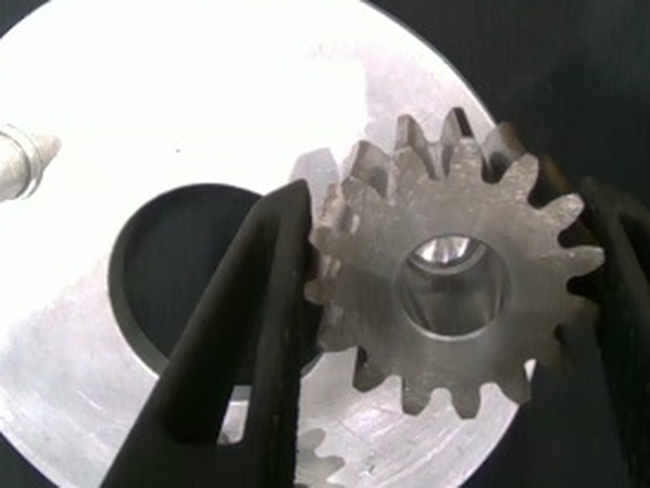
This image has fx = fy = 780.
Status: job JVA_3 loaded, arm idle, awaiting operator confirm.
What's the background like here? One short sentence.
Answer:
The background is a plain dark, nearly black surface.
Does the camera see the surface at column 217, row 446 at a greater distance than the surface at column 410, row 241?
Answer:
No.
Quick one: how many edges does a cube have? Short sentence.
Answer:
A cube has 12 edges.
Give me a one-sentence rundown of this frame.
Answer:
A toothed metal gear with a round bore sits between two black gripper fingers, with a shiny round metal plate with a hole behind it and part of a tapered metallic piece at the left edge.
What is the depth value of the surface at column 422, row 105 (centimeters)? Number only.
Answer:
14.6
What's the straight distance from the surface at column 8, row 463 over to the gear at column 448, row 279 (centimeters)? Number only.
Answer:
14.4
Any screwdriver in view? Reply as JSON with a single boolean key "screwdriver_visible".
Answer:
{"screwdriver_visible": false}
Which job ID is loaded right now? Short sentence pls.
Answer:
The loaded job is JVA_3.
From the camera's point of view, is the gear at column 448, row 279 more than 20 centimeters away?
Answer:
No.
